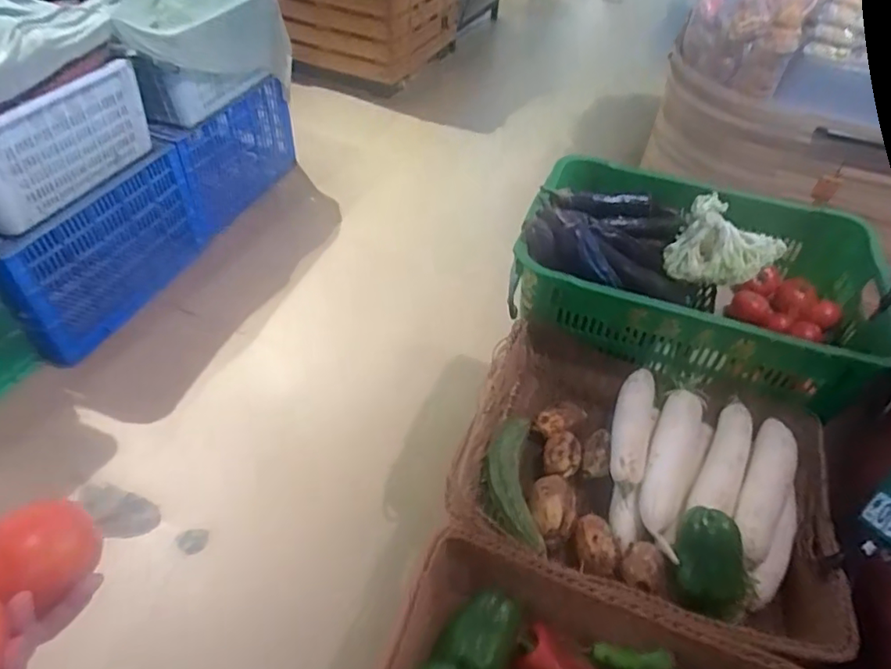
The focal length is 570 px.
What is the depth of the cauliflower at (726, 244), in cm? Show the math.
Edges: (695, 198), (780, 259)
Real size ≈ 17.9 cm
Size in pixels = √((780 − 695)² + (259 − 198)²) = 105 px
Distance = focal length × real size ÷ size in pixels = 570 × 17.9 ÷ 105 = 97.2 cm
